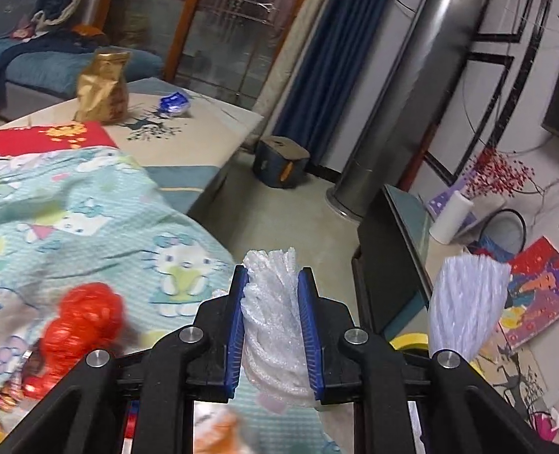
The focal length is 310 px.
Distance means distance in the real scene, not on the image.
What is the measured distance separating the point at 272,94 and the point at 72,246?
185.3 cm

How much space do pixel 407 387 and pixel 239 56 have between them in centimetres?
246.2

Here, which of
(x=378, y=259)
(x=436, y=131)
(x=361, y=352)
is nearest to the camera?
(x=361, y=352)

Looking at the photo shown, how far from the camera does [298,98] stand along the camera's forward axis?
6.245 ft

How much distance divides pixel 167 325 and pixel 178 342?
226 millimetres

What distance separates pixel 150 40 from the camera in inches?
79.75

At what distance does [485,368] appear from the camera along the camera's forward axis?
1.834ft

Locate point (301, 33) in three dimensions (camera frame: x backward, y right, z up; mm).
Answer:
(-1652, 148, 1213)

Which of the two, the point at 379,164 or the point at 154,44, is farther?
the point at 154,44

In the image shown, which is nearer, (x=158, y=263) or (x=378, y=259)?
(x=158, y=263)

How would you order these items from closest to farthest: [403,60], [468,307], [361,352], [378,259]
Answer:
[361,352]
[468,307]
[378,259]
[403,60]

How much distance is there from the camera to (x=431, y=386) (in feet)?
0.220

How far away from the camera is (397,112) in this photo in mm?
1597

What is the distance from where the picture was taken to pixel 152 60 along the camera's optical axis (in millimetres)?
1743

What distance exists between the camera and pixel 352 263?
4.949ft

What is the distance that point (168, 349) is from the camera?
72mm

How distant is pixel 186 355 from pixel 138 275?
26.1cm

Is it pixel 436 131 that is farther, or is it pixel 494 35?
pixel 436 131

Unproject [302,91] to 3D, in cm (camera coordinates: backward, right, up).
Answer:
(-187.8, 15.8, 88.7)

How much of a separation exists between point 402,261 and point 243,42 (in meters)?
1.986

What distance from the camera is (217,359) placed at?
0.075 metres

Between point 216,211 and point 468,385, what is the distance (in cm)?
146.8

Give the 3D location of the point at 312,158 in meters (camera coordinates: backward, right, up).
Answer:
(-2.158, 0.238, 0.489)
